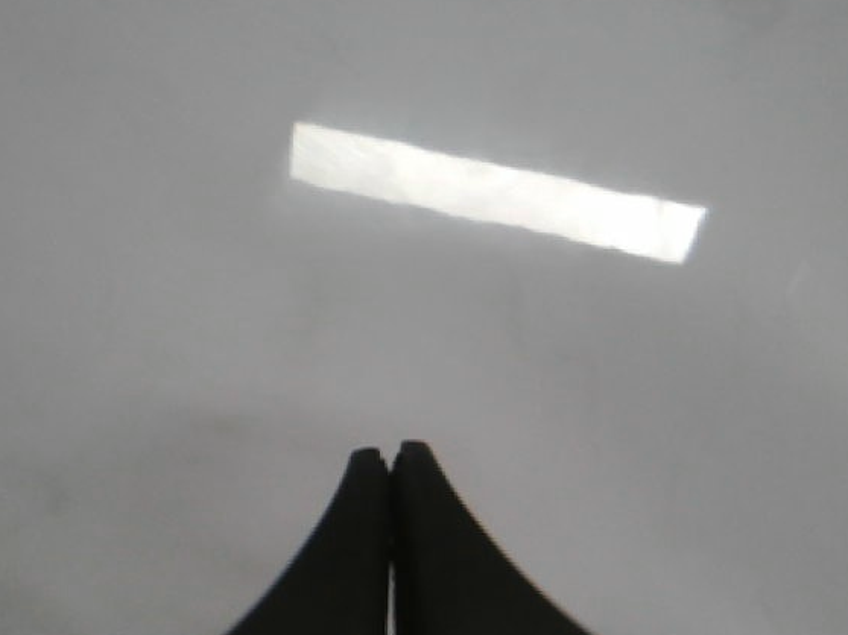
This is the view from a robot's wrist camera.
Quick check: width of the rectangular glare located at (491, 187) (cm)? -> 1.8cm
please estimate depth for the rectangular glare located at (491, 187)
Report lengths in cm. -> 21.7cm
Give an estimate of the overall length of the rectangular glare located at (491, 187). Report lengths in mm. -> 120mm
